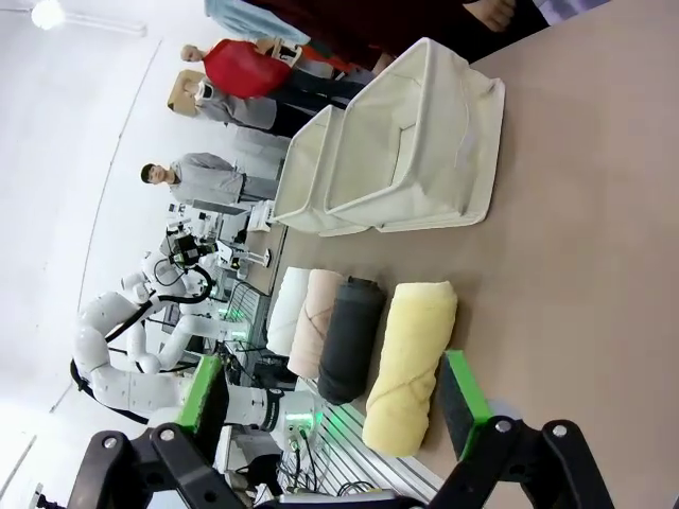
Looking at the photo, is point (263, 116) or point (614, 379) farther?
point (263, 116)

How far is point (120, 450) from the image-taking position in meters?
0.081

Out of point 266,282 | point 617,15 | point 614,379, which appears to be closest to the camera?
point 614,379

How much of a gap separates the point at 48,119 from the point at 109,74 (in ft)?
3.015

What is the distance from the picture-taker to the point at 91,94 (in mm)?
3590

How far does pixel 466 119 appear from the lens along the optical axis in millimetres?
451

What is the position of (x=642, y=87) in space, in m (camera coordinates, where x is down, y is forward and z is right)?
(-0.176, 0.274, 0.305)

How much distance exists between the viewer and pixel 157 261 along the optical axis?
1.130 meters

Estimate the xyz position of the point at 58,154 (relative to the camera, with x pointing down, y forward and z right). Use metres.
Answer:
(-1.239, 3.480, -3.230)

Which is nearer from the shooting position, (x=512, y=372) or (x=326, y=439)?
(x=512, y=372)

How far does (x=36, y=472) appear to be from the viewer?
2072 millimetres

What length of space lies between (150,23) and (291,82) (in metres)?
2.575

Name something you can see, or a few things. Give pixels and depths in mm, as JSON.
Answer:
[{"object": "pale yellow towel", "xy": [408, 365], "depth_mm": 434}]

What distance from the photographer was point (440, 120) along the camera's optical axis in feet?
1.394

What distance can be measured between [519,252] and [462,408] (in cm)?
34.5

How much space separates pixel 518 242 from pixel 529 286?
0.189 ft

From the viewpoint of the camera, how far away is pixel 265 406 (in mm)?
1014

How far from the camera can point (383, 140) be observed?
69.4cm
